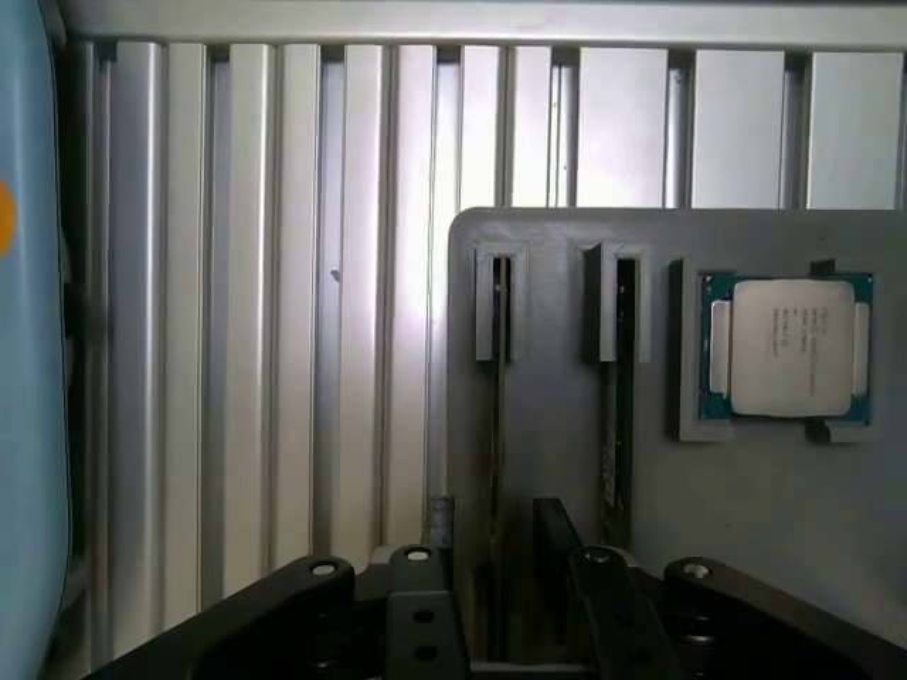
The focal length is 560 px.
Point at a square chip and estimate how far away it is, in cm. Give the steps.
Location: (791, 347)
Opposite edges: (703, 345), (868, 347)
Size in pixels = √((868 − 703)² + (347 − 345)²) = 165 px
True size ≈ 5.1 cm
Depth = focal length × true size / size in pixels = 560 × 5.1 / 165 = 17.3 cm
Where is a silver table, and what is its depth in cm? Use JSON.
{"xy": [282, 356], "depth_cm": 19.9}
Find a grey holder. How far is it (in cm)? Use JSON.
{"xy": [764, 537], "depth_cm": 18.5}
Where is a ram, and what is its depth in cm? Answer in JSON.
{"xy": [617, 411], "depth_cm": 17.8}
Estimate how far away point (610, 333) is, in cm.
16.4
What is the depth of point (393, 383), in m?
0.199
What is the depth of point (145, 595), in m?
0.200
